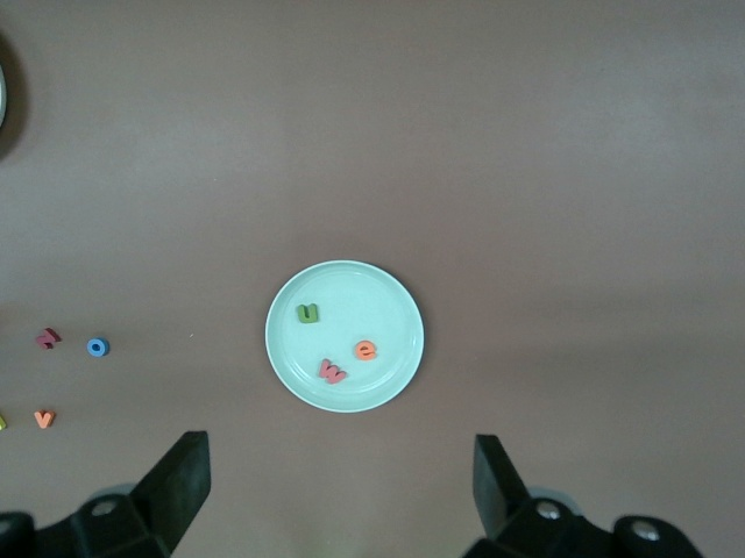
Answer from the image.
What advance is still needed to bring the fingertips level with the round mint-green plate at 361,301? 41.1 cm.
